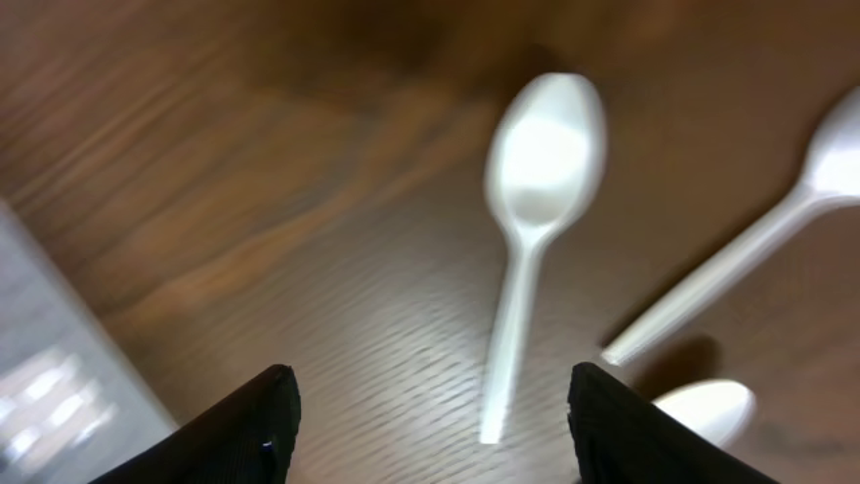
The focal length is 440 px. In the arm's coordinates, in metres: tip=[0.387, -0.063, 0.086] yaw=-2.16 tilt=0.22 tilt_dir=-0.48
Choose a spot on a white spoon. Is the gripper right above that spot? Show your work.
White spoon: at (544, 167)
Spot straight below the gripper: (433, 272)
Offset right in the image ≈ 0.044 m
Offset up in the image ≈ 0.046 m
Image right, in the arm's axes = (cos(yaw), sin(yaw)) = (cos(-2.16), sin(-2.16)) = (-0.556, -0.831)
Image up, in the arm's axes = (-sin(yaw), cos(yaw)) = (0.831, -0.556)
Move = offset right × image right + offset up × image up = 0.044 × (-0.556, -0.831) + 0.046 × (0.831, -0.556) = (0.014, -0.062) m
New position = tip + move = (0.387, -0.063) + (0.014, -0.062) = (0.401, -0.125) m
Length of the move = √(0.014² + (-0.062)²) = 0.064 m
Lined up (within 0.02 m)? 0.064 ≥ 0.02, so no
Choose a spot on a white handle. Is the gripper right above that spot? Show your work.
White handle: at (750, 248)
Spot straight below the gripper: (433, 272)
Offset right in the image ≈ 0.134 m
Offset up in the image ≈ 0.012 m
Image right, in the arm's axes = (cos(yaw), sin(yaw)) = (cos(-2.16), sin(-2.16)) = (-0.556, -0.831)
Image up, in the arm's axes = (-sin(yaw), cos(yaw)) = (0.831, -0.556)
Move = offset right × image right + offset up × image up = 0.134 × (-0.556, -0.831) + 0.012 × (0.831, -0.556) = (-0.065, -0.118) m
New position = tip + move = (0.387, -0.063) + (-0.065, -0.118) = (0.322, -0.181) m
Length of the move = √((-0.065)² + (-0.118)²) = 0.135 m
Lined up (within 0.02 m)? 0.135 ≥ 0.02, so no
